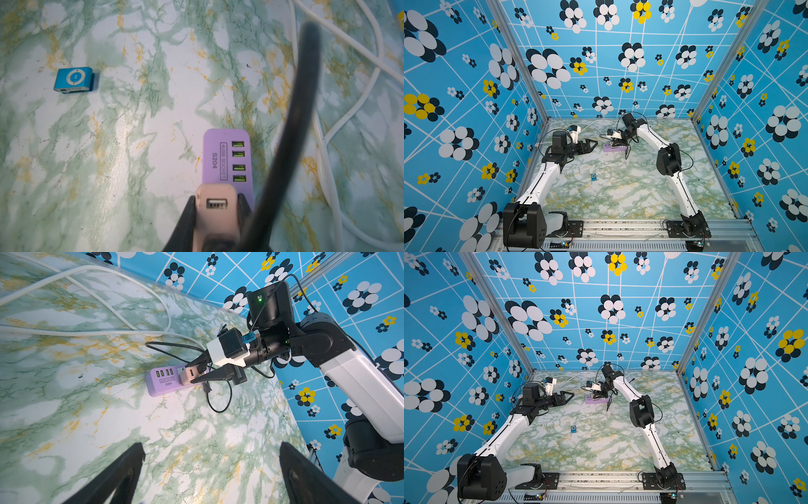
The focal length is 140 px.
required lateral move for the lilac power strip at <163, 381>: left
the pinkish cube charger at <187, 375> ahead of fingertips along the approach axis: 7.2 inches
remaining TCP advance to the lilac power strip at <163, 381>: 7.5 inches
